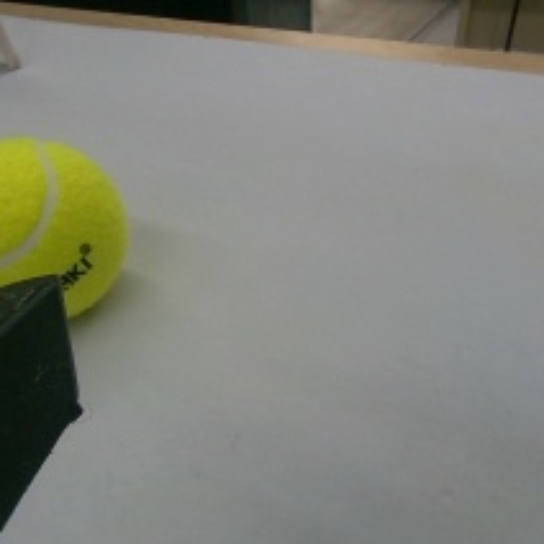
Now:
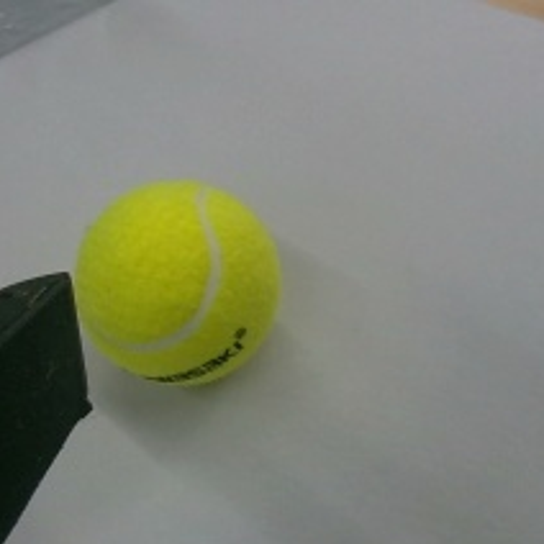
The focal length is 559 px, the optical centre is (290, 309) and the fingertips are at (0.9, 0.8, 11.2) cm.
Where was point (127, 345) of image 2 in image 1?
out of view
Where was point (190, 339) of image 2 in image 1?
[35, 251]
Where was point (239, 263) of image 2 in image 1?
[76, 185]
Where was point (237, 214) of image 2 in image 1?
[74, 153]
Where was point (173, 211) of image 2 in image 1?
[11, 148]
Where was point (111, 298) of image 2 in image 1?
out of view
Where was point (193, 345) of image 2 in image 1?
[39, 257]
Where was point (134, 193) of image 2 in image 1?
out of view
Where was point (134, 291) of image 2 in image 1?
out of view
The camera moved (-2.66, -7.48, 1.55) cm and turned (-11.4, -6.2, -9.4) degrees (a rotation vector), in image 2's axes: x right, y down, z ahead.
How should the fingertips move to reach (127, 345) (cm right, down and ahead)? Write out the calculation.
In image 1: out of view, so can't triangulate
Estimated depth ~ 16.4 cm
Right of the camera = (x - centre x) * depth / focal length = (127 - 290) * 16.4 / 559 = -4.8 cm
Down from the camera = (y - centre y) * depth / focal length = (345 - 309) * 16.4 / 559 = 1.1 cm
From the fingertips = (right, down, depth) - fingertips = (-4.8, 1.1, 16.4) - (0.9, 0.8, 11.2) = (-5.7, 0.3, 5.2) cm
Between the fingers? no
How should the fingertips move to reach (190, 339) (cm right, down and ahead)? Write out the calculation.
In image 1: (35, 251)
Lens distortion: small
Without the rotation = (35, 251) rotated by (11.4, 6.2, 9.4) degrees = (116, 103)
Disparity in y = 103 - 339 = -236 px
Pixels from centre = 103 - 309 = -206 px
Depth = (focal length * move down - pixels from centre * move ahead) / disparity = (559 * (-7.48) - (-206) * 1.55) / (-236) = (-4181.32 - (-319.3)) / (-236) = -3862.02 / (-236) = 16.4 cm
Right of the camera = (x - centre x) * depth / focal length = (190 - 290) * 16.4 / 559 = -2.9 cm
Down from the camera = (y - centre y) * depth / focal length = (339 - 309) * 16.4 / 559 = 0.9 cm
From the fingertips = (right, down, depth) - fingertips = (-2.9, 0.9, 16.4) - (0.9, 0.8, 11.2) = (-3.8, 0.1, 5.2) cm
Between the fingers? no
